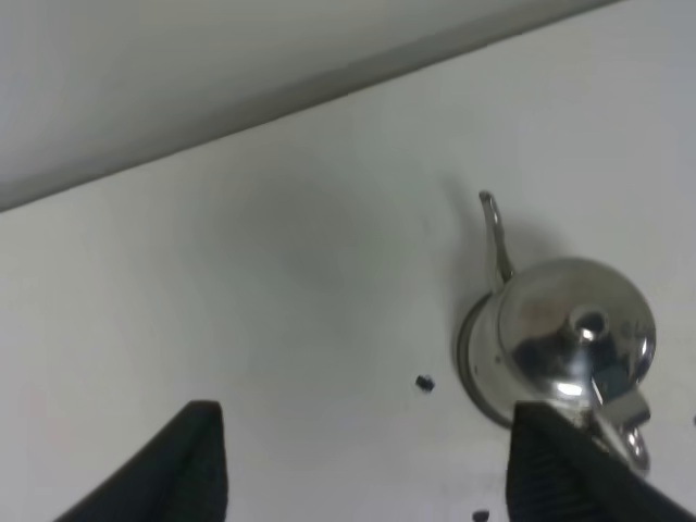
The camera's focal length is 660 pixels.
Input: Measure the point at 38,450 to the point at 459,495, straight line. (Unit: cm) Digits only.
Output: 26.4
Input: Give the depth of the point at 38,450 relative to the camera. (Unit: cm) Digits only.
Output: 42.1
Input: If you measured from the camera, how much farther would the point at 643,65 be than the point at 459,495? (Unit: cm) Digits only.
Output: 7.4
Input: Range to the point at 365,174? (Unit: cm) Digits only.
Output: 46.5
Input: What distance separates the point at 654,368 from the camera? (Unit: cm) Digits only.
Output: 40.7
